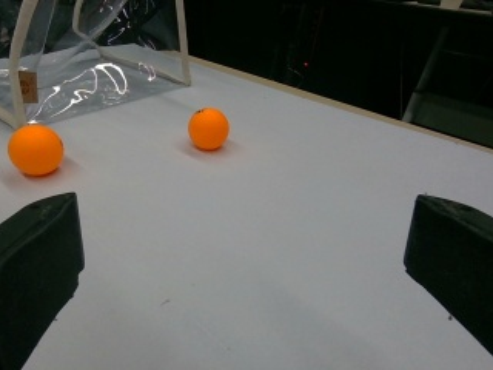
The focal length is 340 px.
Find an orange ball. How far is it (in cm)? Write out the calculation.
Position in the image: (34, 148)
Edge pixels: (35, 124), (35, 174)
Size in pixels = 174 - 124 = 50 px
Physical size ~ 4.0 cm
Depth = focal length * physical size / size in pixels = 340 * 4.0 / 50 = 27.2 cm
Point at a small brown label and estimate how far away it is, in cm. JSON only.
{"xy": [26, 76], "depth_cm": 33.4}
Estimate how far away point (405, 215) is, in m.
0.271
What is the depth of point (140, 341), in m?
0.165
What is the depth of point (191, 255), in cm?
21.6
